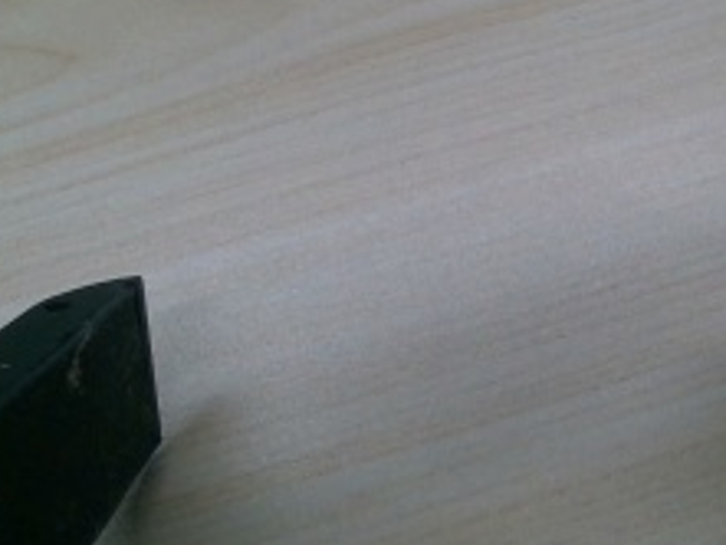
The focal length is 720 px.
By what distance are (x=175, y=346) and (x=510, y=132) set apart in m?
0.072

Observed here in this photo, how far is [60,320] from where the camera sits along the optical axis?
0.267ft

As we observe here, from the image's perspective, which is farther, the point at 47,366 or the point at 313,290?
the point at 313,290

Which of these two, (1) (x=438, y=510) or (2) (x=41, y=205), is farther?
(2) (x=41, y=205)

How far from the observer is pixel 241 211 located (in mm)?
132

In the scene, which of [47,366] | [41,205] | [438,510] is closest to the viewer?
[47,366]

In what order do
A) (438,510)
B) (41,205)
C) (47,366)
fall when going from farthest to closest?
(41,205)
(438,510)
(47,366)

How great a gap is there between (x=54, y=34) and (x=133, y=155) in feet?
0.124

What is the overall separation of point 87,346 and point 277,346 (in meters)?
0.044

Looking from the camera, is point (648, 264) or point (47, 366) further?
point (648, 264)

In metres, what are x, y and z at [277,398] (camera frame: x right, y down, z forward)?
(-0.013, 0.020, 0.116)

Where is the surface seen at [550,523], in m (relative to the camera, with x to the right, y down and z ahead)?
(0.028, 0.037, 0.103)

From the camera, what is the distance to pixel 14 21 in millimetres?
157

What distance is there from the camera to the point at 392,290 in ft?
0.402

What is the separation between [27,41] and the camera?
15.5 cm

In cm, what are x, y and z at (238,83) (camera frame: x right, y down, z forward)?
(-2.4, -3.8, 14.5)

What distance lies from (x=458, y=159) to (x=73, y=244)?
71mm

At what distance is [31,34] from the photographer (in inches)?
6.11

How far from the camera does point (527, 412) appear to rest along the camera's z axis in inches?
4.37

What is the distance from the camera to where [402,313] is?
120 millimetres

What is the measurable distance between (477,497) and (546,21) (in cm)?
9.8

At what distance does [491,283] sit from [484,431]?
0.026m

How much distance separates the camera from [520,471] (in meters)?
0.107
